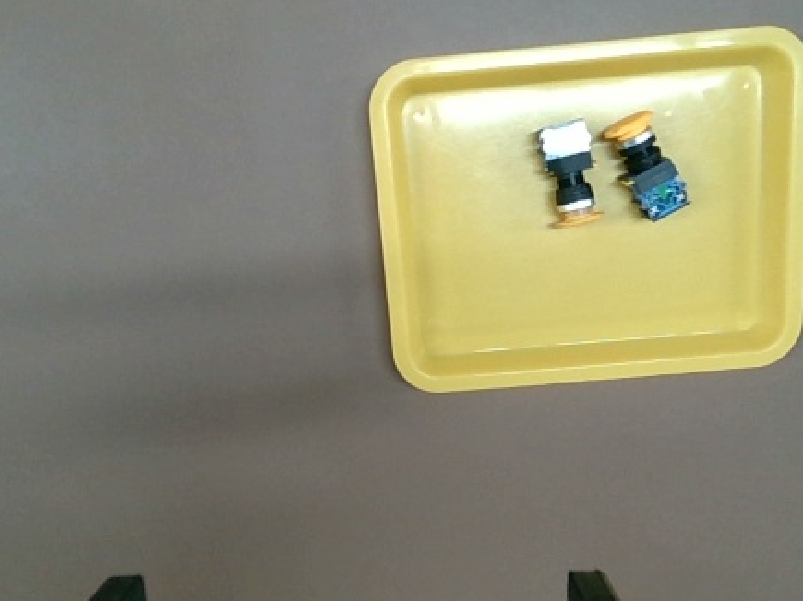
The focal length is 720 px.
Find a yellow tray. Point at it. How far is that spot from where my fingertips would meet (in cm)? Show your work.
Where the fingertips would meet: at (357, 585), depth ~ 16.4 cm
Yellow tray: at (455, 251), depth ~ 59.2 cm
Forward = object depth - fingertip depth = 59.2 - 16.4 = 42.8 cm
Right of the fingertips ~ 5.2 cm
Down from the fingertips ~ -12.1 cm
Distance = sqrt(forward**2 + right**2 + down**2) = sqrt(42.8**2 + 5.2**2 + (-12.1)**2) = 44.8 cm
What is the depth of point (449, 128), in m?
0.569
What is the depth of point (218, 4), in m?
0.552
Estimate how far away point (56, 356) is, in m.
0.621
